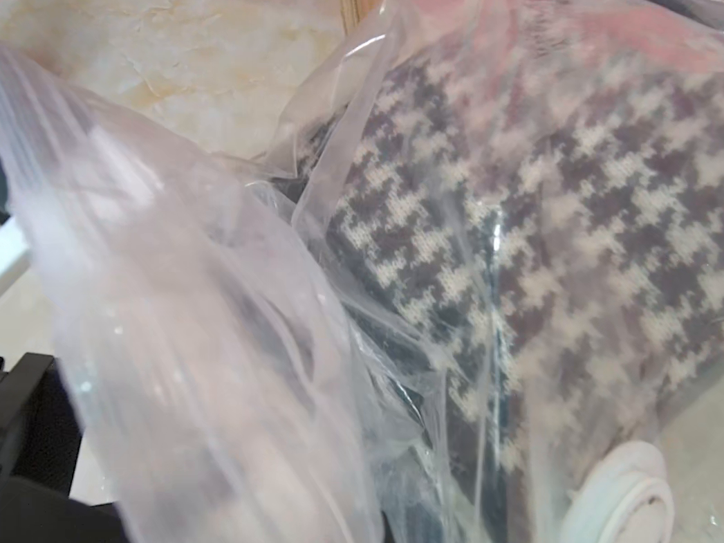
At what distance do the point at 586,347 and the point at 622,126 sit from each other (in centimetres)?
9.5

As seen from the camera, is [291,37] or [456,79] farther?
[291,37]

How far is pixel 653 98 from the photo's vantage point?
21.3cm

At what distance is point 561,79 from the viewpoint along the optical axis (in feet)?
0.73

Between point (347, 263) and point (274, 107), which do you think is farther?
point (274, 107)

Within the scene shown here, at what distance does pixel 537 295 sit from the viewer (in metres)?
0.19

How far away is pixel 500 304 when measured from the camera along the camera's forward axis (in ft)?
0.63

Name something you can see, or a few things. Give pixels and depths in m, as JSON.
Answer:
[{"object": "folded houndstooth scarf", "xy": [588, 218], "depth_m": 0.199}]

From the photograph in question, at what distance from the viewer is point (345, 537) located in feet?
0.27

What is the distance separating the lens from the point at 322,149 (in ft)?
0.75

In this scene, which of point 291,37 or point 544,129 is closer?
point 544,129

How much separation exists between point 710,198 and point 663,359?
6.7 centimetres

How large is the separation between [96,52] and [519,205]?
43.9 centimetres

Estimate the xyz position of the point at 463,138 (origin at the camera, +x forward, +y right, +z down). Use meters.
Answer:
(0.215, 0.046, -0.056)

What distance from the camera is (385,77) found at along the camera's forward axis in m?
0.23

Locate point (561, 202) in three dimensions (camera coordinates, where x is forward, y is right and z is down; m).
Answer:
(0.202, 0.085, -0.027)

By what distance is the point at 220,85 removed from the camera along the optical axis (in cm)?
41.6

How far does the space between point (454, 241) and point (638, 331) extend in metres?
0.08
